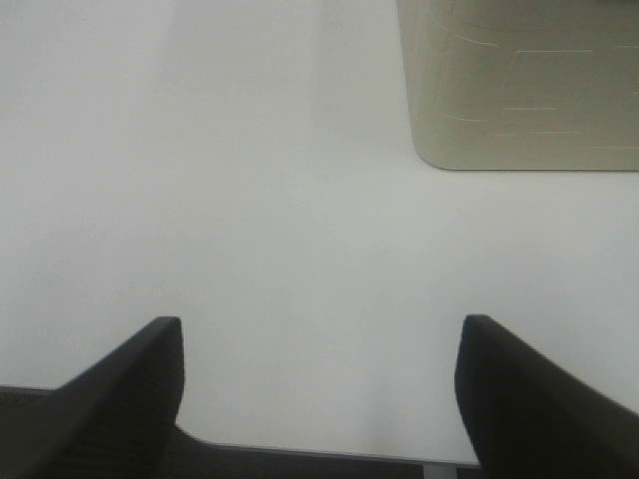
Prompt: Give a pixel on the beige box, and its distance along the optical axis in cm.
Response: column 519, row 90, 32.7 centimetres

